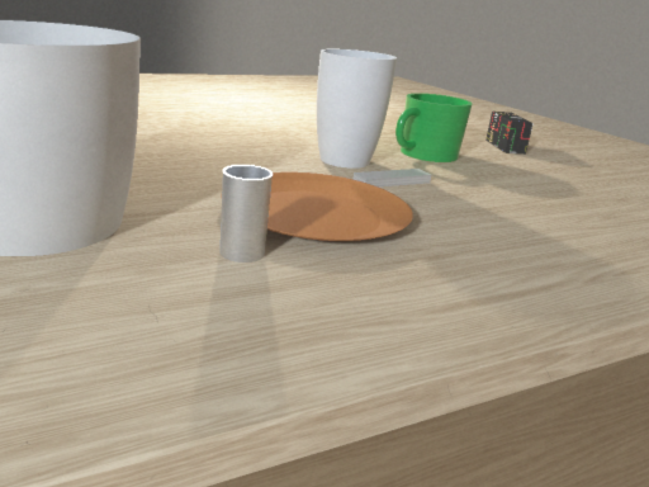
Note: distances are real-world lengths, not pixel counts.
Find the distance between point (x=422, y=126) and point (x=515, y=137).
16.9 centimetres.
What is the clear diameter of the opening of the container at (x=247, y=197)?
3.4 centimetres.
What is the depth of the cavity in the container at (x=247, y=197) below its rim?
6.3 centimetres.
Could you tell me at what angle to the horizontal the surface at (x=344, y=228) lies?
0 deg.
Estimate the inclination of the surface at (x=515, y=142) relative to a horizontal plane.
90 deg.
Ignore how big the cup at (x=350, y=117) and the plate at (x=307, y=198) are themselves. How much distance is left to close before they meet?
7.8 centimetres.
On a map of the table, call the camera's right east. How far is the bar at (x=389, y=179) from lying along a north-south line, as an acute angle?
57 deg.
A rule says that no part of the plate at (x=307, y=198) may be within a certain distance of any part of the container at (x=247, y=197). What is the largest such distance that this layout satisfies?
0.9 centimetres.
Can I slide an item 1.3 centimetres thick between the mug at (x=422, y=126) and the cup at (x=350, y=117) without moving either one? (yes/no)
Yes.
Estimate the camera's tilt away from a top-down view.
67 deg.
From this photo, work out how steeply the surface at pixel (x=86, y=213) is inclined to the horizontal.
80 deg.
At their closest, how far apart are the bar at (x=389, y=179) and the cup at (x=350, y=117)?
4.0 centimetres.
